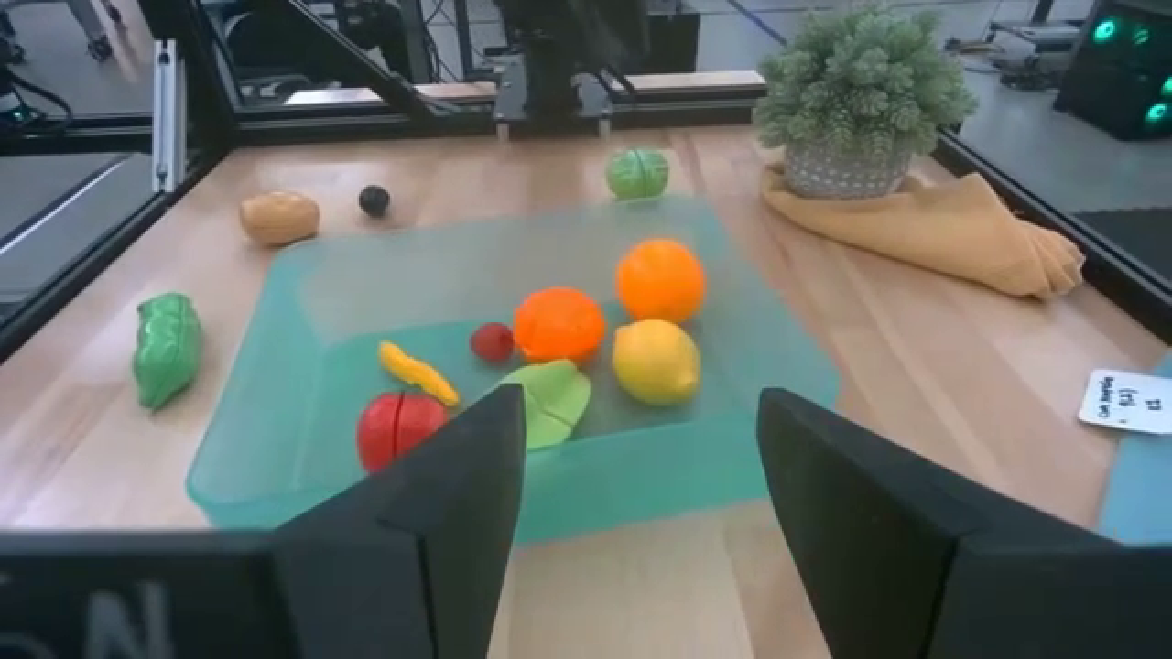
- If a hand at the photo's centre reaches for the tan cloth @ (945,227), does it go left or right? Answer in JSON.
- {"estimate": "right"}
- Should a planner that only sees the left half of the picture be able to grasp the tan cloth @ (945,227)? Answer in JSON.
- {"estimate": "no"}
